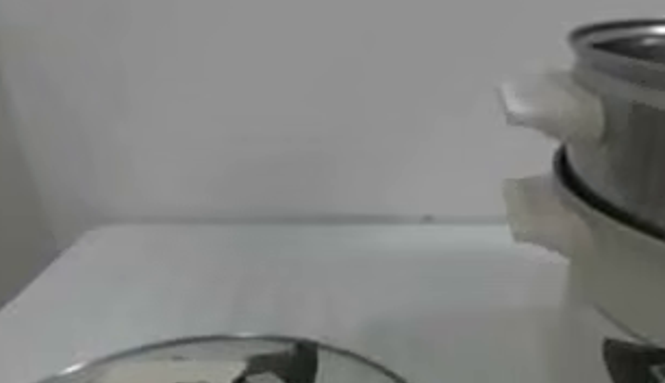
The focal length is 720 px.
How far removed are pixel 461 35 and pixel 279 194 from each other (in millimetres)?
233

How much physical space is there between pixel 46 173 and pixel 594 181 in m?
0.558

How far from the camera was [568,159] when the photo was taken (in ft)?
1.235

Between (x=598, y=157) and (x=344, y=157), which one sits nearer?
(x=598, y=157)

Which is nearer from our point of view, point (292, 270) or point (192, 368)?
point (192, 368)

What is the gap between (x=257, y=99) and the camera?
0.684m

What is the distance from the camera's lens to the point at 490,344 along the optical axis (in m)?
0.493

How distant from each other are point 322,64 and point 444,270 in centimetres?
22.1

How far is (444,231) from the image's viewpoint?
0.680 meters

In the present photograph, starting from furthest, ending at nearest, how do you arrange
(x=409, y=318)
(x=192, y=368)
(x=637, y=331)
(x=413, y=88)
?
(x=413, y=88), (x=409, y=318), (x=192, y=368), (x=637, y=331)

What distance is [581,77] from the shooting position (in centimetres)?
34.1

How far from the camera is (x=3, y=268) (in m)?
0.762

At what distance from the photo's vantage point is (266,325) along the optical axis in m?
0.530

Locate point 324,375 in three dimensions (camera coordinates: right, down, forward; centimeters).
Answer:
(-0.4, 11.7, 46.3)

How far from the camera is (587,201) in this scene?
33.8 centimetres

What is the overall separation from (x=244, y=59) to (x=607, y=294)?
1.419ft

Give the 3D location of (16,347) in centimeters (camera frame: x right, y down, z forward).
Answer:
(-21.5, 10.6, 52.1)

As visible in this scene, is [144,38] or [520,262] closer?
[520,262]

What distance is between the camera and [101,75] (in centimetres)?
69.2

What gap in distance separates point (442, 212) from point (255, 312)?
9.31 inches

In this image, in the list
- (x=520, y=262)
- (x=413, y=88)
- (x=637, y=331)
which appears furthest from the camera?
(x=413, y=88)

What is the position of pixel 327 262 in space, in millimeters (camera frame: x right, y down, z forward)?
(-3, 61, 627)

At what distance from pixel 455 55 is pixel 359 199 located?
0.167 metres
